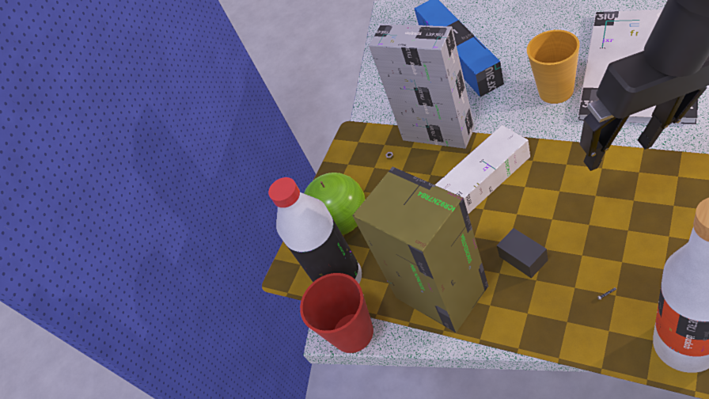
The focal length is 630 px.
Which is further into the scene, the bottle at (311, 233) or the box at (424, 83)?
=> The box
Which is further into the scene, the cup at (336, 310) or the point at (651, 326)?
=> The cup at (336, 310)
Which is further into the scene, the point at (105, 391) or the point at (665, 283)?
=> The point at (105, 391)
